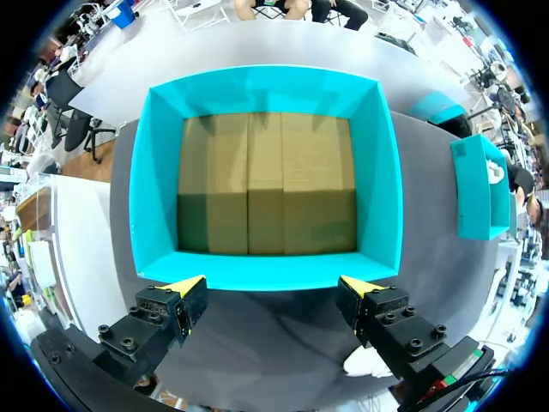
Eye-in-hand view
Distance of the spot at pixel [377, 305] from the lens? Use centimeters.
5.9 centimeters
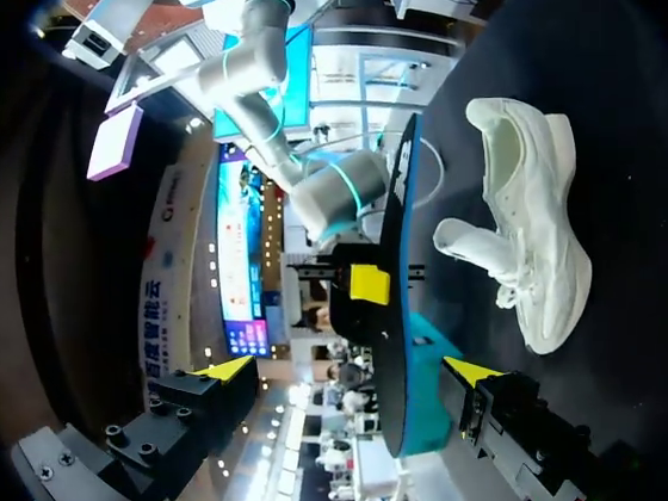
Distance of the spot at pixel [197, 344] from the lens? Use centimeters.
546.4 centimeters
